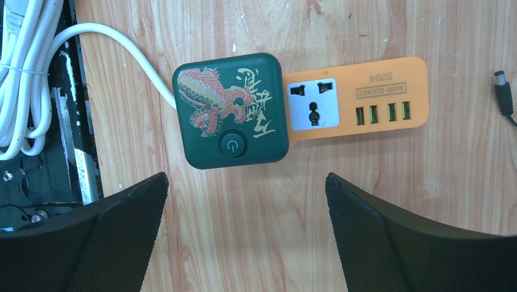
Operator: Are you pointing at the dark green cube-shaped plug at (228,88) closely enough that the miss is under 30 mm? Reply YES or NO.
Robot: NO
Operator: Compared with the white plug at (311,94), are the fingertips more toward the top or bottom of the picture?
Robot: bottom
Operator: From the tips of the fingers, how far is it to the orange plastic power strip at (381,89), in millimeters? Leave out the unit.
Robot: 114
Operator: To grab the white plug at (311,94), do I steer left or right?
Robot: right
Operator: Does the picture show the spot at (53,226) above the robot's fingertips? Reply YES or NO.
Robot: NO
